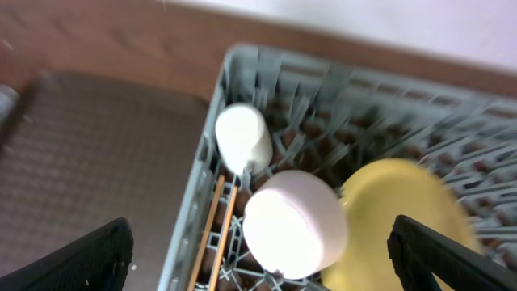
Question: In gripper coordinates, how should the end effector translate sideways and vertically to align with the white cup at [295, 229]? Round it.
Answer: Right by 4 centimeters and down by 11 centimeters.

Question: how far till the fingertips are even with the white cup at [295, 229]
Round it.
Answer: Approximately 13 centimeters.

